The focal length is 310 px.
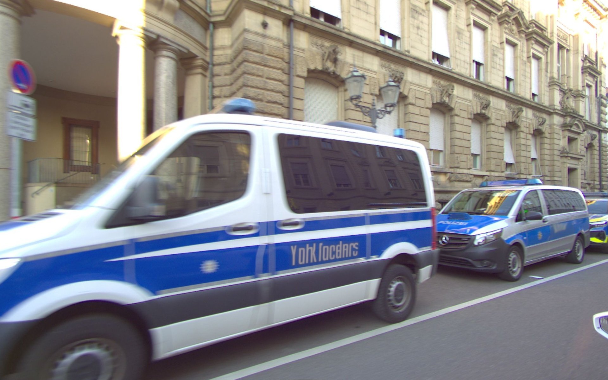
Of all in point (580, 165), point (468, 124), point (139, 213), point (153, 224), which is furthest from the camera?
point (580, 165)

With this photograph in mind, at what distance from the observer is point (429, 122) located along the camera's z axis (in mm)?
15693

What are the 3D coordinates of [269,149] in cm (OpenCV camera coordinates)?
(-35, -39, 298)

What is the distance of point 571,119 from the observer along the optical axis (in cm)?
2291

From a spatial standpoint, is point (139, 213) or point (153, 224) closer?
point (139, 213)

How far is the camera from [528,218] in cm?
677

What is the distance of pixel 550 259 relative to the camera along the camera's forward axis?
7.74m

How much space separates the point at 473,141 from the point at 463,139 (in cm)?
198

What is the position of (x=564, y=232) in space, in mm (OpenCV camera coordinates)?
(6082, 905, 7345)

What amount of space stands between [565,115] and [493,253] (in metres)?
23.7

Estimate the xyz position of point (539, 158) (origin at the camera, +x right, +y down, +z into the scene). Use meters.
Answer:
(16.21, -2.24, 21.65)

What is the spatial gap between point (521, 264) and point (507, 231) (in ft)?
6.62

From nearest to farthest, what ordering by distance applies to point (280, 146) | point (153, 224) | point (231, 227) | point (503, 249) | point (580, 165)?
1. point (153, 224)
2. point (231, 227)
3. point (280, 146)
4. point (503, 249)
5. point (580, 165)

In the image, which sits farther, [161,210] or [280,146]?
[280,146]

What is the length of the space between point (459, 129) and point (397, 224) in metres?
14.4

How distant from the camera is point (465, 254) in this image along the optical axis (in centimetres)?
598

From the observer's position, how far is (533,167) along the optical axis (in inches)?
853

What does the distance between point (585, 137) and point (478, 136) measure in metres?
15.5

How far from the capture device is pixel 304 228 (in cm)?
310

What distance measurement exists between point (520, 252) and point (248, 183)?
602cm

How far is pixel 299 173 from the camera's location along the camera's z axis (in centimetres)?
306

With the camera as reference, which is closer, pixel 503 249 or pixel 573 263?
pixel 503 249

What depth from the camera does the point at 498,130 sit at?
18451 millimetres
